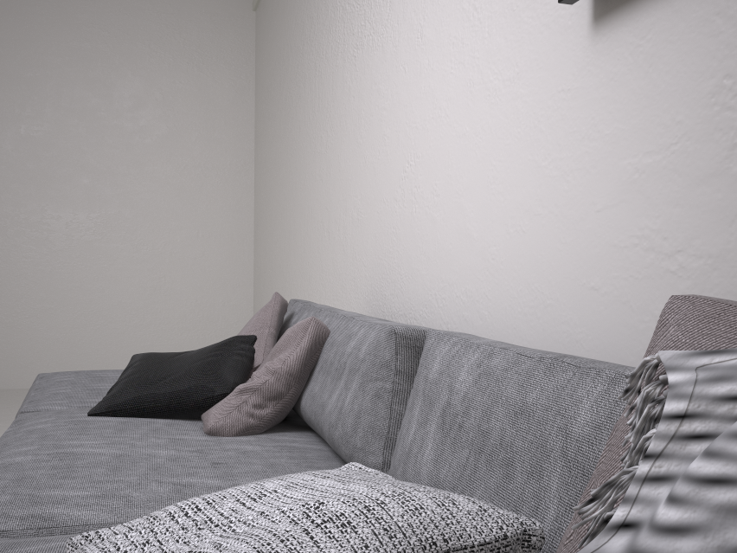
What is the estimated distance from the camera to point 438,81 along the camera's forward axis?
7.17 ft

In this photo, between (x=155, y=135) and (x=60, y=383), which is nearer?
(x=60, y=383)

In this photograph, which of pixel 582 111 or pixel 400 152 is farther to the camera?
pixel 400 152

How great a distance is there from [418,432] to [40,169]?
17.0ft

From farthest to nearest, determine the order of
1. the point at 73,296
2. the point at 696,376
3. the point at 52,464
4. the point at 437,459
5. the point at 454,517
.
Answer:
the point at 73,296 > the point at 52,464 > the point at 437,459 > the point at 454,517 > the point at 696,376

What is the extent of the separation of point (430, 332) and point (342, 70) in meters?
2.15

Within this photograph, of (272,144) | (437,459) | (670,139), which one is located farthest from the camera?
(272,144)

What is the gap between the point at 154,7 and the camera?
587 centimetres

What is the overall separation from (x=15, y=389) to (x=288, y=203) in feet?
8.62

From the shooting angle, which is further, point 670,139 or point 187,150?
point 187,150

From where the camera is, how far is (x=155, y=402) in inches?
80.1

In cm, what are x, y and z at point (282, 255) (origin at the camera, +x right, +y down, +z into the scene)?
(-53, -13, 475)

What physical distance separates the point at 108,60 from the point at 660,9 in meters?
5.28

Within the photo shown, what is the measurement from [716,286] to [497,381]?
1.14 feet

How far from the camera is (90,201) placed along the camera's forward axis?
5750 mm

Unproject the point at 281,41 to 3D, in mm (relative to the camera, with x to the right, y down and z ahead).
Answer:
(-545, -1468, 4847)

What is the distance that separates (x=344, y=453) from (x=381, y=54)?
5.40 feet

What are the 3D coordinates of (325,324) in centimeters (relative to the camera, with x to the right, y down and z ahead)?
(-12, 13, 208)

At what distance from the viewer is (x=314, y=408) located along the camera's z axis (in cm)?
180

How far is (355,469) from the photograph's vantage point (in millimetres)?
1038

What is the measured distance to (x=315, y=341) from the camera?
195 centimetres

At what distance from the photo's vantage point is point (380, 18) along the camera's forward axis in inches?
108

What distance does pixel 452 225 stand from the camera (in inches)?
81.3
